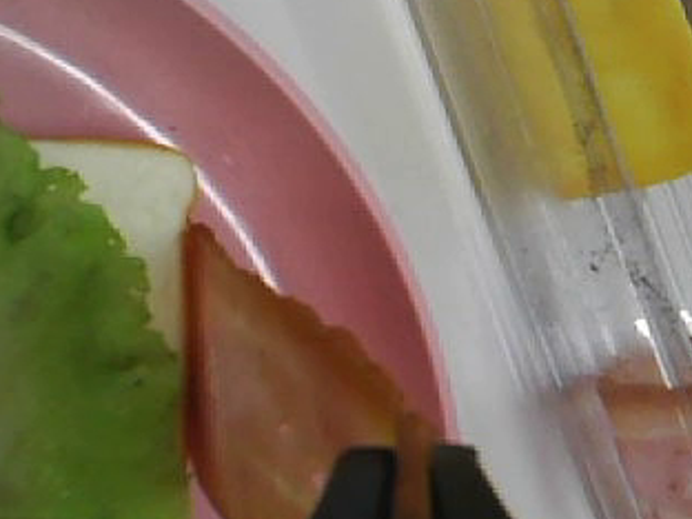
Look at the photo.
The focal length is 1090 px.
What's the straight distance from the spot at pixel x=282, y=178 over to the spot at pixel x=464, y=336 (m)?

0.072 m

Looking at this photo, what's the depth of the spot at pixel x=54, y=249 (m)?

0.179 m

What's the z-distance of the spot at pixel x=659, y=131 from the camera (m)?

0.213 m

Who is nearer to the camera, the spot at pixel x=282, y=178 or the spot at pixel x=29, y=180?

the spot at pixel x=29, y=180

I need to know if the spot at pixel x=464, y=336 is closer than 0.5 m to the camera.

yes

